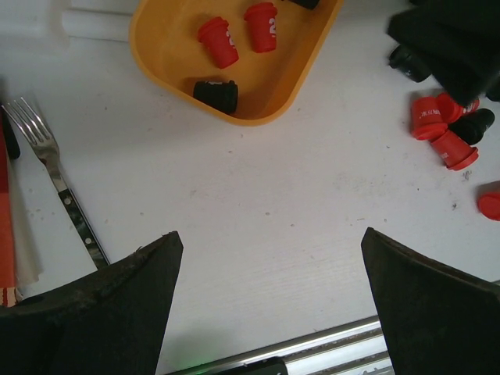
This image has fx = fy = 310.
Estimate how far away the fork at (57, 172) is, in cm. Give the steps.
Real size ≈ 17.2 cm
Opposite edges: (15, 100), (99, 243)
Size in pixels = √((99 - 15)² + (243 - 100)²) = 166 px
Distance from the camera = focal length · real size / size in pixels = 310 · 17.2 / 166 = 32.1 cm
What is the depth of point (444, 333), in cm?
8.0
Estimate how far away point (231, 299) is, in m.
0.35
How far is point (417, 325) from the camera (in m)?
0.09
